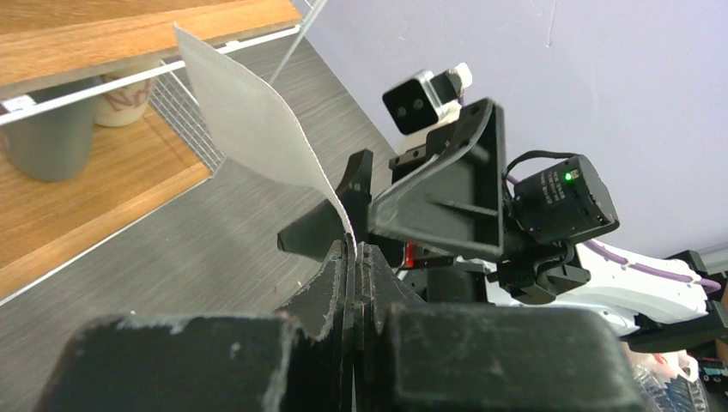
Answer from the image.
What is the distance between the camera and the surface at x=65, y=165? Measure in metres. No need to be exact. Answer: 0.33 metres.
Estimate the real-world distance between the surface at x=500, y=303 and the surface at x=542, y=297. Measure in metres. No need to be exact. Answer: I get 0.12 metres.
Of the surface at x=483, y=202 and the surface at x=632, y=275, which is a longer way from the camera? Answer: The surface at x=632, y=275 is the farther one.
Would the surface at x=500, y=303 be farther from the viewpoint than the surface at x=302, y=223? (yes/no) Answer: Yes.
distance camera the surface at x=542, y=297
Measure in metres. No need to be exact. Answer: Its depth is about 0.34 metres.
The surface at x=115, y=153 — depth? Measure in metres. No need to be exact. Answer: It's 0.40 metres away.
